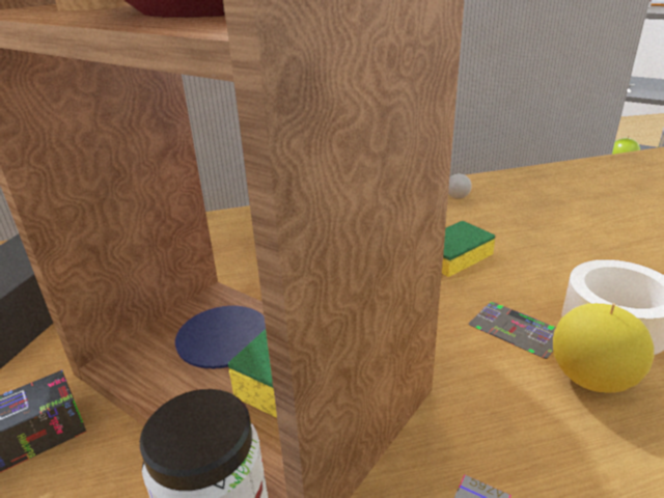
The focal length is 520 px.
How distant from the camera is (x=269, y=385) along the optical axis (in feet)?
1.368

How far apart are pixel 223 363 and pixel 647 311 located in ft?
1.320

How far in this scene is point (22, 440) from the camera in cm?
41.6

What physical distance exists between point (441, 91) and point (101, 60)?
0.636 feet

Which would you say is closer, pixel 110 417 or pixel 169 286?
pixel 110 417

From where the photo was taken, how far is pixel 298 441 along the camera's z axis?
298mm

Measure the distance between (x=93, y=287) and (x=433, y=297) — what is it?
312 mm

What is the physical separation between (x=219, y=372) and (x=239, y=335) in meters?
0.050

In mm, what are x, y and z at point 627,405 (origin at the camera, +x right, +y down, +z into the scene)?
(258, 136, 453)

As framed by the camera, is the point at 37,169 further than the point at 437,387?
No

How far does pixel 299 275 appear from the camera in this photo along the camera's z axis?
0.252 meters

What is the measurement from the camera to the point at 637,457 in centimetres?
40.8

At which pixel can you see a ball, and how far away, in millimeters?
(459, 186), 801 millimeters

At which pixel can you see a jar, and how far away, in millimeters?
(202, 448), 253 millimeters

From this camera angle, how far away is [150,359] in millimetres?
504

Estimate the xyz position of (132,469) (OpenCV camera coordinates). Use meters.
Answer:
(-0.160, 0.176, 0.415)

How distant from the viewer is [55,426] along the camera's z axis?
429mm

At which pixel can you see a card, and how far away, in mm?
[516, 329], 545 mm

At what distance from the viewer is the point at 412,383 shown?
42.8 cm

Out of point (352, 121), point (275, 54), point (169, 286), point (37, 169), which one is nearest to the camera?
point (275, 54)

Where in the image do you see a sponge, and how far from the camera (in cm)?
[465,247], 63.7 cm
